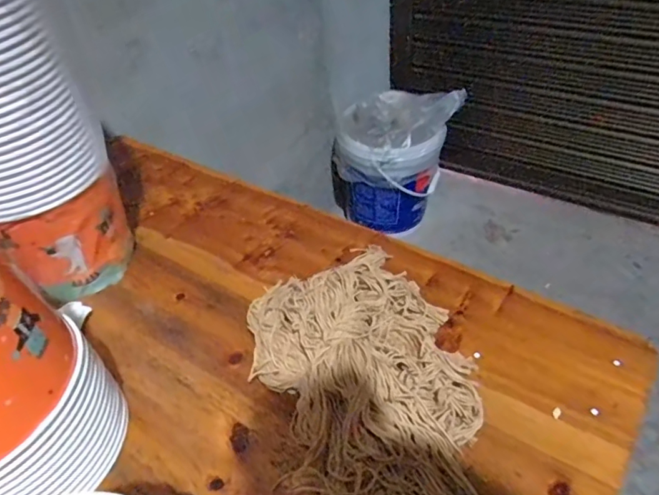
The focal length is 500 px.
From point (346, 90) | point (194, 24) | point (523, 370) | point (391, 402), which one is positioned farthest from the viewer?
point (346, 90)

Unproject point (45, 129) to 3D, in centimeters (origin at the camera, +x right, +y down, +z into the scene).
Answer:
(-26.8, -11.1, 47.1)

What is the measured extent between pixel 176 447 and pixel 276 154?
97.3 cm

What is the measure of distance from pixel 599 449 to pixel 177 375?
386 mm

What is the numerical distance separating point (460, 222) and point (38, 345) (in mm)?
1456

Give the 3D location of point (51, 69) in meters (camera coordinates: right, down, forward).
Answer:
(-0.259, -0.166, 0.466)

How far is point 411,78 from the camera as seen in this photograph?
167.9cm

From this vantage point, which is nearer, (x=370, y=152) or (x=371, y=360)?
(x=371, y=360)

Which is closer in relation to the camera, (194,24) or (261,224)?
(261,224)

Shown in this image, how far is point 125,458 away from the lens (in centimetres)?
43.6

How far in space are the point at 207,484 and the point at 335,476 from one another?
0.385 feet

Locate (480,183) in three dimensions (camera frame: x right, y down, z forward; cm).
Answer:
(52.1, -22.1, 171.3)

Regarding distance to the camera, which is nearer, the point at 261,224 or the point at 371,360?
the point at 371,360

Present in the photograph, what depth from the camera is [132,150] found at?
0.822 metres

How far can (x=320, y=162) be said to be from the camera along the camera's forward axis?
153.2 cm

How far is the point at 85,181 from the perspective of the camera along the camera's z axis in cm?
52.4

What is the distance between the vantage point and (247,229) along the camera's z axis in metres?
0.651

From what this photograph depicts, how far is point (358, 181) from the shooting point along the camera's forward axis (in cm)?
148.2

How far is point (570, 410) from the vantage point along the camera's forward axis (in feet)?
1.407

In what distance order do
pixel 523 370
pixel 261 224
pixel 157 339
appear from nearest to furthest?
pixel 523 370, pixel 157 339, pixel 261 224

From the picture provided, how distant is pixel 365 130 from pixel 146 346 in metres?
1.015

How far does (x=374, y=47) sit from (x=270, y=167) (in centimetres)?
61.4

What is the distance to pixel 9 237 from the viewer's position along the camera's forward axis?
505 mm
